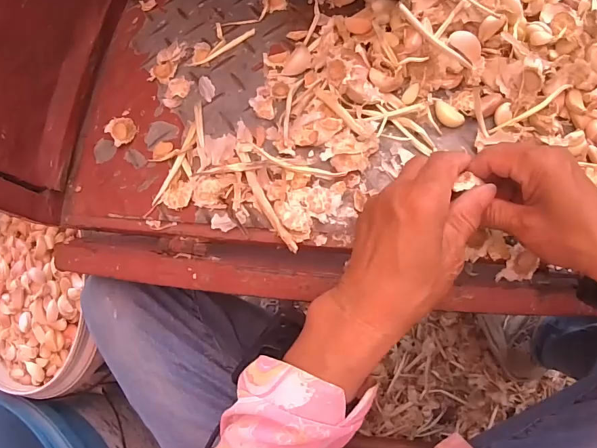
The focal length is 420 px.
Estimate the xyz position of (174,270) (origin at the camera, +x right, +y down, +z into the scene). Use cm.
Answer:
(-10.2, 3.8, 33.2)

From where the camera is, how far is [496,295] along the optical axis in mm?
312

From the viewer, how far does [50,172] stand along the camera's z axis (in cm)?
32.3

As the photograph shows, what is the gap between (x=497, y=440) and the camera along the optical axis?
0.328m

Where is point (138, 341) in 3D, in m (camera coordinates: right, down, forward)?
(-0.150, 0.107, 0.356)

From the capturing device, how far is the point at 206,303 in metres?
0.436

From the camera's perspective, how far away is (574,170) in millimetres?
208

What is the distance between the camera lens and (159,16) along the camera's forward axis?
15.18 inches

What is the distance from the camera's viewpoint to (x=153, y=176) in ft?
1.138

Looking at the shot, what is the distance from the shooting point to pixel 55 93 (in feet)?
1.049

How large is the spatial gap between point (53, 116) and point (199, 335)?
253 mm

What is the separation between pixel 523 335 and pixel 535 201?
47.5 centimetres

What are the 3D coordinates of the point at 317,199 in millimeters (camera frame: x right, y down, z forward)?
(15, -19, 323)

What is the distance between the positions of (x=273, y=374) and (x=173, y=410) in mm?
173

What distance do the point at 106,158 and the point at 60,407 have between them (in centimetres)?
35.7

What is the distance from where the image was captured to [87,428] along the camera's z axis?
1.521 ft
